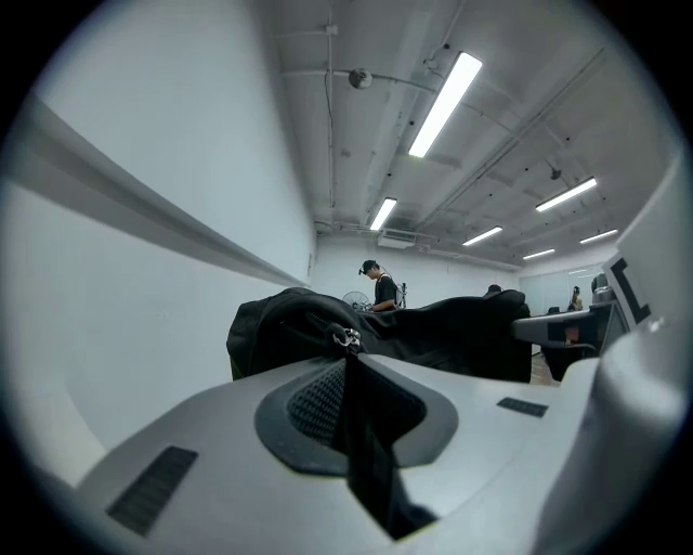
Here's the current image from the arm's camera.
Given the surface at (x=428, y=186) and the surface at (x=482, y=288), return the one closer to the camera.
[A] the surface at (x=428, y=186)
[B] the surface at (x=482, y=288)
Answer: A
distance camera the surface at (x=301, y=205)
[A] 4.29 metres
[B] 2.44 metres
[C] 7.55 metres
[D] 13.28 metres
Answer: B
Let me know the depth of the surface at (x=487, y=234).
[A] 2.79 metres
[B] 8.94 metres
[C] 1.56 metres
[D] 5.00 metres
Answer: A
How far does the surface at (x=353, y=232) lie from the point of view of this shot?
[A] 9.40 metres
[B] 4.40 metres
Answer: B
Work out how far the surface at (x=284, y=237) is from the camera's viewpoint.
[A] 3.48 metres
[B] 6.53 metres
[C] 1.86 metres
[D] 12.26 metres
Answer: C
